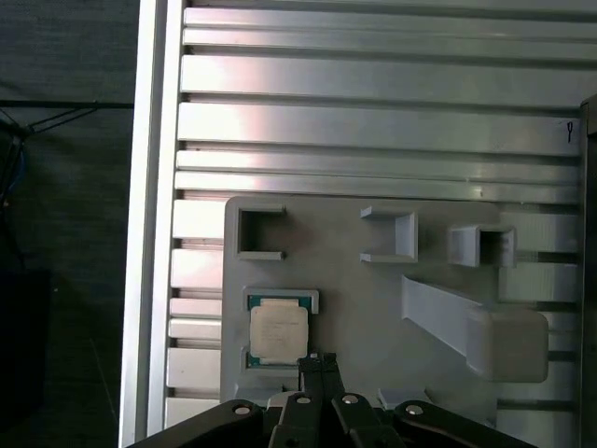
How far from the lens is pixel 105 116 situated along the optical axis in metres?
1.186

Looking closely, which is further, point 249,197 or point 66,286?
point 66,286

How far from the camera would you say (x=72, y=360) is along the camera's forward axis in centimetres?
114.9

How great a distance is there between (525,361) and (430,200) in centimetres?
16.9

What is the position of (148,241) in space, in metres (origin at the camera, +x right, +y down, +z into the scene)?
(-0.121, 0.011, 0.301)

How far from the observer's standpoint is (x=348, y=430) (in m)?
0.094

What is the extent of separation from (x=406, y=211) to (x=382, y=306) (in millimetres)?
83

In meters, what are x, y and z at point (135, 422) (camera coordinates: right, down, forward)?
(-0.130, 0.157, 0.296)

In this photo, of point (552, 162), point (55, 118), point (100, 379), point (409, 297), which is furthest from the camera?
point (100, 379)

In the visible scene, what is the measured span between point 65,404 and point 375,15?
1364 millimetres

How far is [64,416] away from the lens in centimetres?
114.5

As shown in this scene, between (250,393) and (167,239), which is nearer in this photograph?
(250,393)

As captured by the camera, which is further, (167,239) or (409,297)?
(167,239)

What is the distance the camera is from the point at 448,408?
288 mm

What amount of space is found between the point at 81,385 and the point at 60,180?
2.134 ft

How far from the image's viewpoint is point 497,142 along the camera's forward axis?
0.981 feet

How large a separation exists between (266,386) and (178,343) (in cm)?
7.9

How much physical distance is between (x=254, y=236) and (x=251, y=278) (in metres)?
0.033

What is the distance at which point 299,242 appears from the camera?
0.292 metres

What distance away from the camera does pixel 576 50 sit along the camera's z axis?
299 millimetres

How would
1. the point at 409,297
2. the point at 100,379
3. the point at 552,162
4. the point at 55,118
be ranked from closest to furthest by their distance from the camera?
the point at 409,297
the point at 552,162
the point at 55,118
the point at 100,379

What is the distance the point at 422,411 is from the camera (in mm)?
107

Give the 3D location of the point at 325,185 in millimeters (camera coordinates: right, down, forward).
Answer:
(23, -34, 300)
